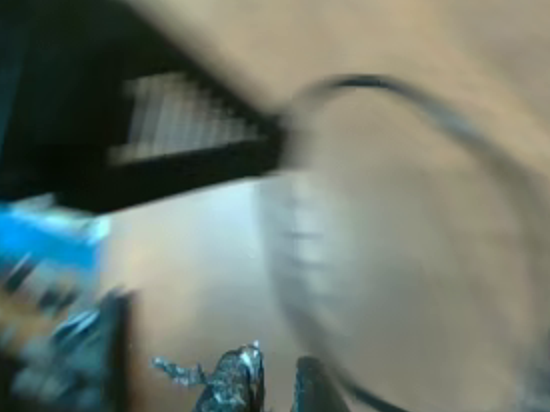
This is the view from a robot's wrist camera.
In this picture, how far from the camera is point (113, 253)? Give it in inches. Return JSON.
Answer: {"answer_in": 26.5}
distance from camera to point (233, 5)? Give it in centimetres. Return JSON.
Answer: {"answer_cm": 80.7}
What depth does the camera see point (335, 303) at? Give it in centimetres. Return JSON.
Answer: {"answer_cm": 41.0}
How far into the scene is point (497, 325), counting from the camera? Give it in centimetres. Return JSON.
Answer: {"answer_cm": 32.2}
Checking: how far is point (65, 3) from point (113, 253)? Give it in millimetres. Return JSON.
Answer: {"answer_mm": 532}
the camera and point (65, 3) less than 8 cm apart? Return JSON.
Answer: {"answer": false}
